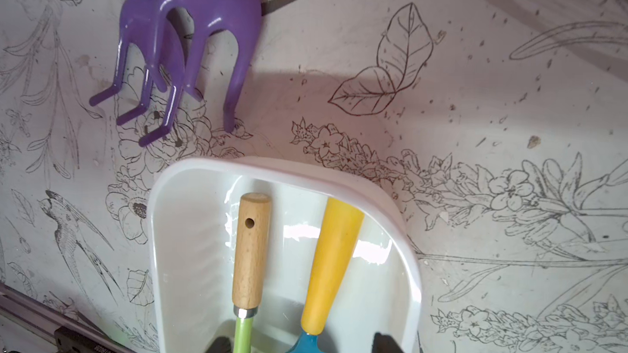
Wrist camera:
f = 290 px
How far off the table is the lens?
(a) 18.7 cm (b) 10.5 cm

(a) 18.7 cm

